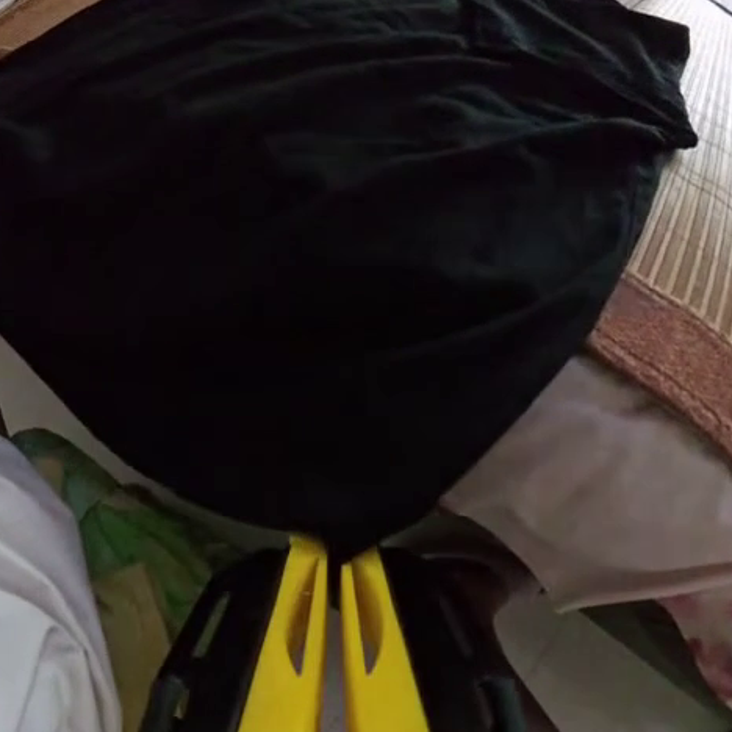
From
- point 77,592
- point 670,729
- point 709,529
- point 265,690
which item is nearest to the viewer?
point 265,690

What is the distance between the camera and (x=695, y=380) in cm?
19.1

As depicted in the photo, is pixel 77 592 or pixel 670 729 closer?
pixel 77 592

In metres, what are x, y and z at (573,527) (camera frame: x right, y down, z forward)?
(0.120, 0.086, 0.224)

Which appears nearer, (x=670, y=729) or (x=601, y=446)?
(x=601, y=446)

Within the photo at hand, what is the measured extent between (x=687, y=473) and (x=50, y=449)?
520 mm

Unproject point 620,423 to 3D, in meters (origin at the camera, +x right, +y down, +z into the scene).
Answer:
(0.128, 0.022, 0.203)

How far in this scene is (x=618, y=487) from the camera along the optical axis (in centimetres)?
20.3

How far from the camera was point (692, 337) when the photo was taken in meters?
0.20

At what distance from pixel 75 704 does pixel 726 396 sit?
1.317 ft

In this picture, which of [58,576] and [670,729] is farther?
[670,729]

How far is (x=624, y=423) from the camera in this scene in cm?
20.2

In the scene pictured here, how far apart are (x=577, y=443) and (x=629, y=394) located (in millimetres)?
36

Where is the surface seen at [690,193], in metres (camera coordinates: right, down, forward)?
(0.227, -0.138, 0.265)

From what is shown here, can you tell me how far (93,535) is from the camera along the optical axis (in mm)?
331

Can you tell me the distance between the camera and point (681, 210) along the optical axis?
25.5 centimetres

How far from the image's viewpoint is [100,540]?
329mm

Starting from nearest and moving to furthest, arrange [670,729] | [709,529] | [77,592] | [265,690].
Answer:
[265,690]
[709,529]
[77,592]
[670,729]

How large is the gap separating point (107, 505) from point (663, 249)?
0.48 m

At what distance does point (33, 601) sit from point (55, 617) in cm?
1.7

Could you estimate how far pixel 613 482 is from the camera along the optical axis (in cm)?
20.5

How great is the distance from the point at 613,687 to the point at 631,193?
0.93 meters

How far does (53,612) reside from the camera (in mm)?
194
